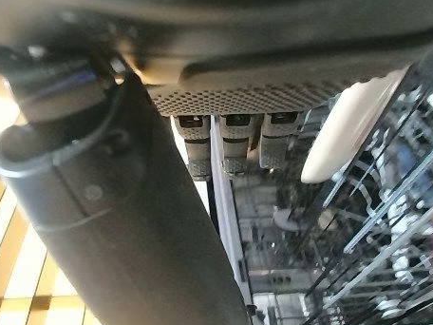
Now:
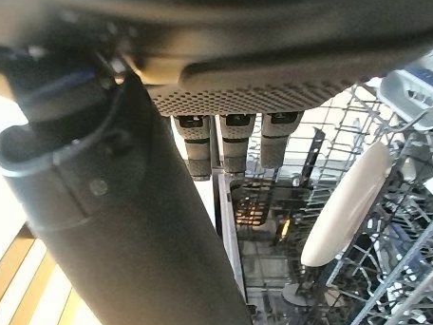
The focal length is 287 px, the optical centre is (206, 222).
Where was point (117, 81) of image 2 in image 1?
on the gripper
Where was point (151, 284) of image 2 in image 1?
on the gripper
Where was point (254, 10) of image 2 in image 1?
on the gripper
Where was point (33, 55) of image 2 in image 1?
on the gripper
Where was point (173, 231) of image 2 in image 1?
on the gripper
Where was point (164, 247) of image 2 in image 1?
on the gripper
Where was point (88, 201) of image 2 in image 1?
on the gripper
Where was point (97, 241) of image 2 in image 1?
on the gripper
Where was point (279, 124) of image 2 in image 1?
on the gripper
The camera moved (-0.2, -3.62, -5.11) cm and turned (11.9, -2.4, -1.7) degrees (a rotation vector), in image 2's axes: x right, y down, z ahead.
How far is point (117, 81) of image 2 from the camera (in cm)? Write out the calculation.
Match in image 1: it moves with the camera, so can't triangulate
Depth ≈ 5.3 cm
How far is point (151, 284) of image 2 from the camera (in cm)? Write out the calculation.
Match in image 1: it moves with the camera, so can't triangulate
Depth ≈ 6.5 cm
